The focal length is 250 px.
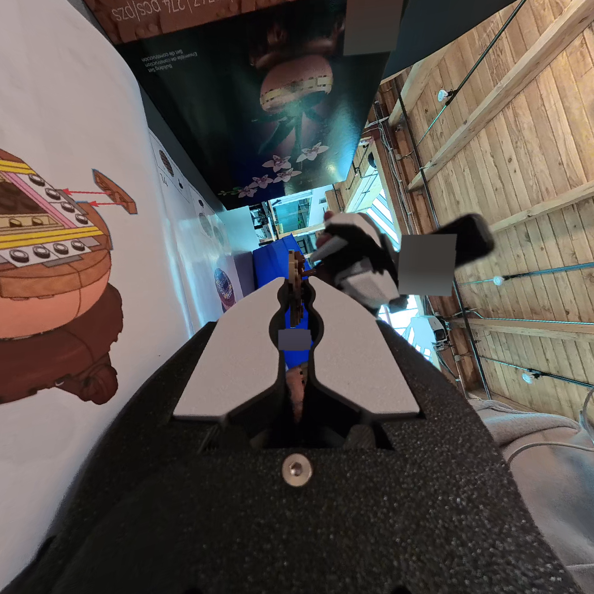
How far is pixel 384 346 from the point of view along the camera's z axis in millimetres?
83

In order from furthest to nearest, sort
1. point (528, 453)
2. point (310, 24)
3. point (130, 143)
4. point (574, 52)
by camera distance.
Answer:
point (574, 52), point (528, 453), point (310, 24), point (130, 143)

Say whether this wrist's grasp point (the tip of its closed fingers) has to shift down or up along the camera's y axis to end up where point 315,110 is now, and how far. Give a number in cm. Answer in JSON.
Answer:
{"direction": "up", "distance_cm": 16.5}

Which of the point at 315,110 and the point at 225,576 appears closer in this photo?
the point at 225,576

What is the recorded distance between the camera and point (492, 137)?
2.938m

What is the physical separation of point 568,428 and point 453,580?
0.352 metres

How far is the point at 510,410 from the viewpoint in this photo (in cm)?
29.5

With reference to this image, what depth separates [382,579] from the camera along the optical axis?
0.037 metres

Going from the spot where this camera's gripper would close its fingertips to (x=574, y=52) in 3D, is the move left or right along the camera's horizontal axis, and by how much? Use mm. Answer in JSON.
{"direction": "right", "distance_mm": 2268}

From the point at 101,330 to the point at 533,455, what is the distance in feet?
1.132

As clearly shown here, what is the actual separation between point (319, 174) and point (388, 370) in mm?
333

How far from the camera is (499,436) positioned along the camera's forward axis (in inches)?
10.00

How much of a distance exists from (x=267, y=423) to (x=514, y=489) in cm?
5.8

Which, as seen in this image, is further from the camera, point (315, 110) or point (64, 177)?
point (315, 110)

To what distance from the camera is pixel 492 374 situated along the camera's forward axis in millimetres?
3858

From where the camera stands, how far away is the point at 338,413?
6.9cm

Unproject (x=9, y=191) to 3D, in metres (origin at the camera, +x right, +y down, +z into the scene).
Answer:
(-0.071, -0.026, 0.061)

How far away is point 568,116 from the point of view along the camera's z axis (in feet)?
7.165

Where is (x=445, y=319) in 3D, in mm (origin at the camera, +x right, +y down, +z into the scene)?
(2475, 380, 4166)

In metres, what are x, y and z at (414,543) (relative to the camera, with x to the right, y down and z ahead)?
(0.019, 0.040, 0.041)

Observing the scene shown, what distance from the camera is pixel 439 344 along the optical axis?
382.2cm

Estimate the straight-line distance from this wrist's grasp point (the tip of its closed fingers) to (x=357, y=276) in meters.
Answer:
0.048

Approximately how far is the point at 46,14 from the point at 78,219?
0.241ft

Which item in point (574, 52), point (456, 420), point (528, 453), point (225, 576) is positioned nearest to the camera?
point (225, 576)

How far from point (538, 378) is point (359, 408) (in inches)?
171.09

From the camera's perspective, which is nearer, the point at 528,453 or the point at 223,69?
the point at 223,69

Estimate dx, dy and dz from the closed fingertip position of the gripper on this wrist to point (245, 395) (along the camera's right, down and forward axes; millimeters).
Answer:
(-14, 36, -76)
